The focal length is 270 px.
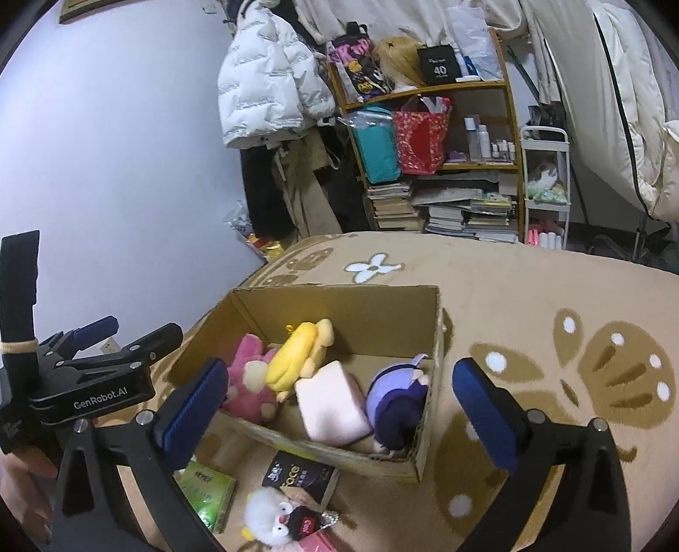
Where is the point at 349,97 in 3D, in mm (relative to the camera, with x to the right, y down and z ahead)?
(42, -744, 935)

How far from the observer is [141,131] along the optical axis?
82.6 centimetres

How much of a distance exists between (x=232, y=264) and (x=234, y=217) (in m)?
0.253

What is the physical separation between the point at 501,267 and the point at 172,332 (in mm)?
442

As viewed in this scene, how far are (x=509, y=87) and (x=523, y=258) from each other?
28.20 inches

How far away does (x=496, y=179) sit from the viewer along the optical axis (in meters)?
0.913

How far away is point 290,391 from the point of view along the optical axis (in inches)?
10.14

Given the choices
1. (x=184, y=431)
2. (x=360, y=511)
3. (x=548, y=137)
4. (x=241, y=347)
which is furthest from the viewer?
(x=548, y=137)

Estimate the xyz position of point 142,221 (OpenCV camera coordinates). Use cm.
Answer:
(-86.8, -24.4, 92.8)

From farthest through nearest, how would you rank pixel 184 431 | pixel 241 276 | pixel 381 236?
pixel 241 276 > pixel 381 236 > pixel 184 431

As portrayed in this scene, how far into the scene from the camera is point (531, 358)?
0.769ft

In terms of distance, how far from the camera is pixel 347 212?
50.74 inches

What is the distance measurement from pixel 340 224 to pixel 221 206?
60.8 cm

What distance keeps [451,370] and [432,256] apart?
0.241 meters

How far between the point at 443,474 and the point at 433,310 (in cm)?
15.3

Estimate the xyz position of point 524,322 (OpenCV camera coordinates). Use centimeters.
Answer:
(23.4, 5.8, 27.7)

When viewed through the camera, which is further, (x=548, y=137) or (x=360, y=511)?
(x=548, y=137)

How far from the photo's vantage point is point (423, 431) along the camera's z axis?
0.132 m

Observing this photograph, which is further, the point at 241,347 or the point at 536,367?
the point at 241,347

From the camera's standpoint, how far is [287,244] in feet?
4.200

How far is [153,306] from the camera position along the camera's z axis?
1014mm

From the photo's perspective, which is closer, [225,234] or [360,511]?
[360,511]

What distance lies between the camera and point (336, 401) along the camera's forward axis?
8.49 inches
